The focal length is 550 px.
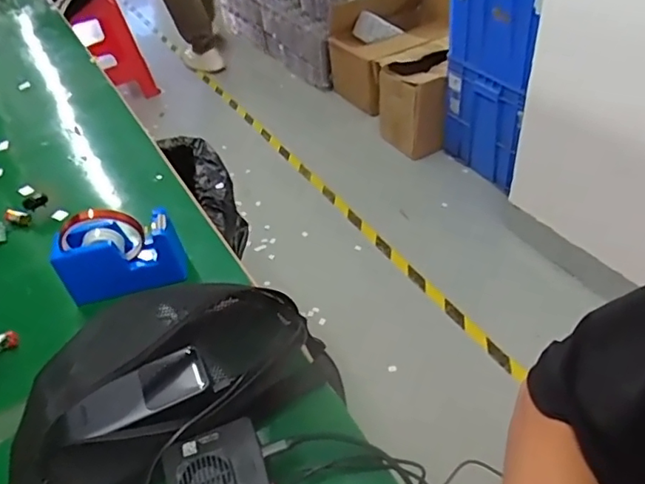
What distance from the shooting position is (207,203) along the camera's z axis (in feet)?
3.508

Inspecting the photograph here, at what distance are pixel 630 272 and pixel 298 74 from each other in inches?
64.36

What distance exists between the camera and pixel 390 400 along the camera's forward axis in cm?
127.5

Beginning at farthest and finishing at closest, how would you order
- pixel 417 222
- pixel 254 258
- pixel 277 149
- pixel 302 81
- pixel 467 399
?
pixel 302 81
pixel 277 149
pixel 417 222
pixel 254 258
pixel 467 399

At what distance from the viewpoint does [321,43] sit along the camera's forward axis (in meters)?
2.308

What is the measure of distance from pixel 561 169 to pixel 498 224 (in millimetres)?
406

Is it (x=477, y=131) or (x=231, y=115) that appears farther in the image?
(x=231, y=115)

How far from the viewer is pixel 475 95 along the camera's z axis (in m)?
1.746

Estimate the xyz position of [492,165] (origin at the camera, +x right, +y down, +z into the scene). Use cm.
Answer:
(55.8, -25.2, 184.1)

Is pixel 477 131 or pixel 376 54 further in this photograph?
pixel 376 54

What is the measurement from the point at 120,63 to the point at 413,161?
1.578m

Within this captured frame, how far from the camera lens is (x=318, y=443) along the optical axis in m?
0.469

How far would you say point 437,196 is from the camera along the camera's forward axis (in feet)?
6.088

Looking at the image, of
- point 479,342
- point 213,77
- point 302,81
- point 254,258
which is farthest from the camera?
point 213,77

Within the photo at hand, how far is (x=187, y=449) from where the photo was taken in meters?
0.449

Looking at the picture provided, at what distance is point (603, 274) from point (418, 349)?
571mm

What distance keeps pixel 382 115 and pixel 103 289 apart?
1744mm

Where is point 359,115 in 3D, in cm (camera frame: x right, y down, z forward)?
(15.4, -53.2, 234.2)

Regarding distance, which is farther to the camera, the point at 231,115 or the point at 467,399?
the point at 231,115

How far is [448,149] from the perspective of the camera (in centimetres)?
198.7

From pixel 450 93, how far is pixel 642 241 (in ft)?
2.642

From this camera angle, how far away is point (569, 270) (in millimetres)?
1604

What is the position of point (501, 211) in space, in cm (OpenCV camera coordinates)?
(55.3, -9.5, 173.0)
